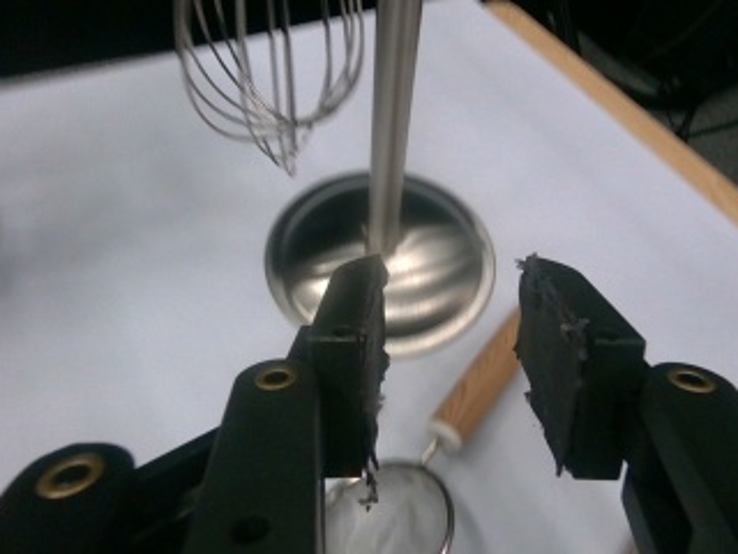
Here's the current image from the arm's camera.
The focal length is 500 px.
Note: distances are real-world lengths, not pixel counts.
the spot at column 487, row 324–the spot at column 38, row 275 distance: 27 centimeters.
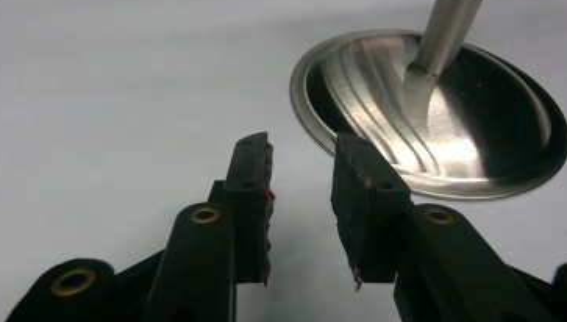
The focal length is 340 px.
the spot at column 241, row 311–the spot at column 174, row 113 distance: 11 centimeters.
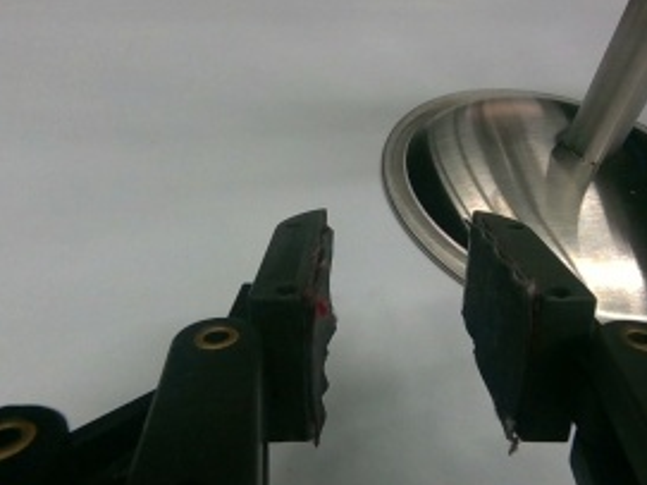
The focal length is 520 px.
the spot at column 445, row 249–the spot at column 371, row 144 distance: 7 centimeters.
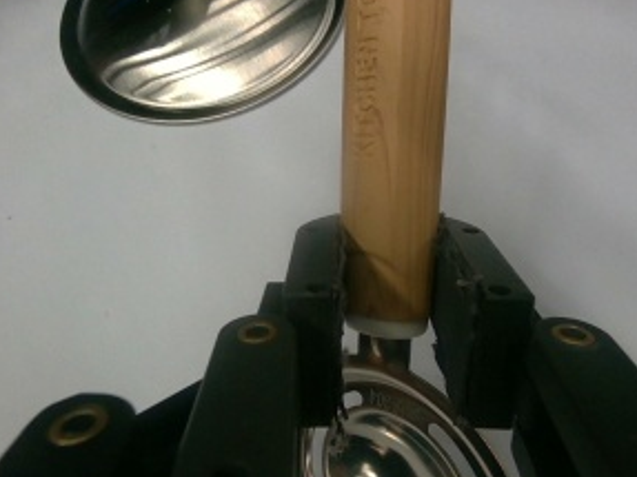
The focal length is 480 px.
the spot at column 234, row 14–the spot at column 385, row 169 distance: 18 centimeters.
